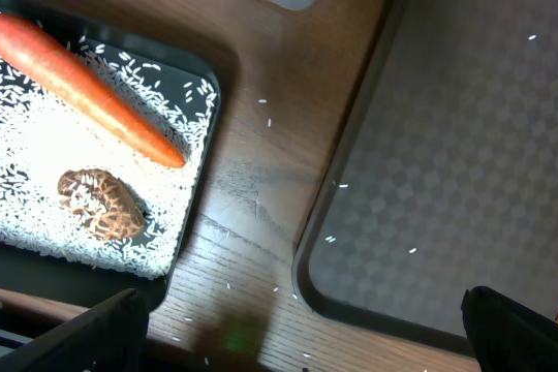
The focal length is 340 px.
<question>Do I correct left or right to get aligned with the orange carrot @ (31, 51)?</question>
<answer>From what I can see, left.</answer>
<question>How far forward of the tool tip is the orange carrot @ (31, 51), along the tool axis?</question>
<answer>The orange carrot @ (31, 51): 15 centimetres.</answer>
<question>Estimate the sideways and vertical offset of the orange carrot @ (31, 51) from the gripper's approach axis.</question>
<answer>It's 17 centimetres to the left and 6 centimetres up.</answer>
